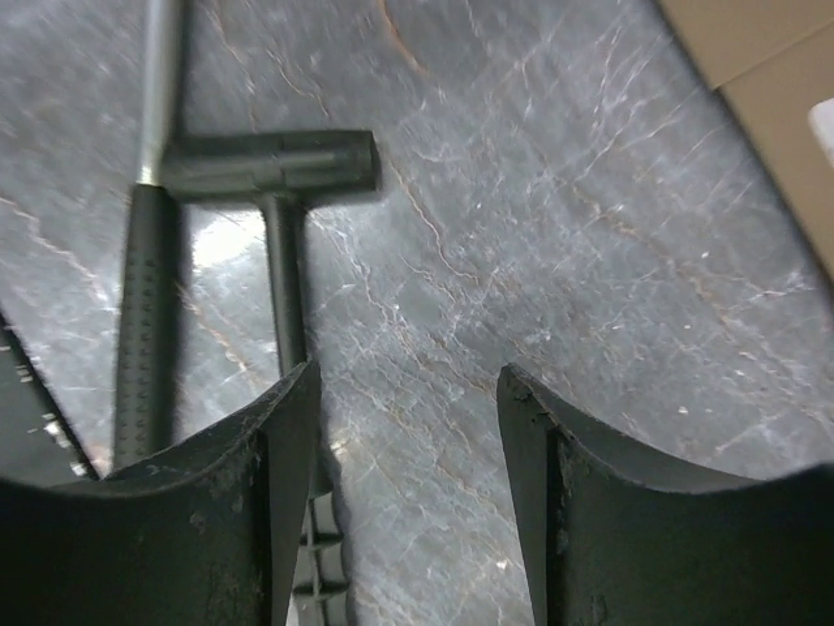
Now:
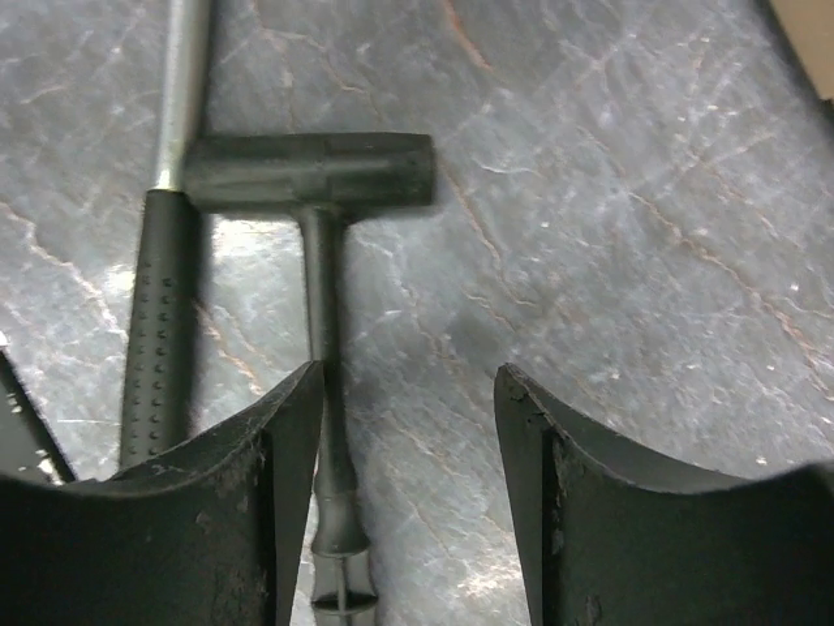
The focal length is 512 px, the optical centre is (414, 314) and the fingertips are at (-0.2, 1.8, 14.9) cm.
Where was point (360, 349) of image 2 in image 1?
[321, 319]
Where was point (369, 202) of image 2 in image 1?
[320, 190]
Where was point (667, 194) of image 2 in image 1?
[587, 176]
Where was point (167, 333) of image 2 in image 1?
[151, 307]
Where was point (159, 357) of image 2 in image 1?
[145, 328]
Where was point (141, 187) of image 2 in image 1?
[127, 183]
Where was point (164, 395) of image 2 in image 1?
[151, 362]
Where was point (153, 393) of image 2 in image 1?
[141, 360]
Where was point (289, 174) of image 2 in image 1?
[251, 167]
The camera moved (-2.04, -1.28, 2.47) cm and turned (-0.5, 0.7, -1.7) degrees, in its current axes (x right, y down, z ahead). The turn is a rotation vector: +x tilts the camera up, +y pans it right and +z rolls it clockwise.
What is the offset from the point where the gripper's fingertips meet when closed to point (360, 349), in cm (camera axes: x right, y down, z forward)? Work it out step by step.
Match in image 1: (321, 319)
Lens distortion: small
Corrected for the turn = (321, 319) rotated by (0.5, -0.7, 1.7) degrees = (314, 312)
Parallax in x = 314 - 360 = -46 px
Pixels from centre = 314 - 414 = -100 px
Depth = (focal length · move right - pixels from centre · move ahead) / parallax = (512 · (-2.04) - (-100) · 2.47) / (-46) = (-1044.48 - (-247)) / (-46) = -797.48 / (-46) = 17.3 cm
Right of the camera = (x - centre x) · depth / focal length = (360 - 414) · 17.3 / 512 = -1.8 cm
Down from the camera = (y - centre y) · depth / focal length = (349 - 314) · 17.3 / 512 = 1.2 cm
Offset = (right, down, depth) - fingertips = (-1.8, 1.2, 17.3) - (-0.2, 1.8, 14.9) = (-1.6, -0.6, 2.4) cm
Would closing now pinch that exact spot? no
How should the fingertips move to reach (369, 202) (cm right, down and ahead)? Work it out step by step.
Match in image 1: (320, 190)
Lens distortion: small
Corrected for the turn = (320, 190) rotated by (0.5, -0.7, 1.7) degrees = (317, 182)
Parallax in x = 317 - 369 = -52 px
Pixels from centre = 317 - 414 = -97 px
Depth = (focal length · move right - pixels from centre · move ahead) / parallax = (512 · (-2.04) - (-97) · 2.47) / (-52) = (-1044.48 - (-239.59)) / (-52) = -804.89 / (-52) = 15.5 cm
Right of the camera = (x - centre x) · depth / focal length = (369 - 414) · 15.5 / 512 = -1.4 cm
Down from the camera = (y - centre y) · depth / focal length = (202 - 314) · 15.5 / 512 = -3.4 cm
Offset = (right, down, depth) - fingertips = (-1.4, -3.4, 15.5) - (-0.2, 1.8, 14.9) = (-1.2, -5.2, 0.6) cm
Would closing now pinch that exact spot? no
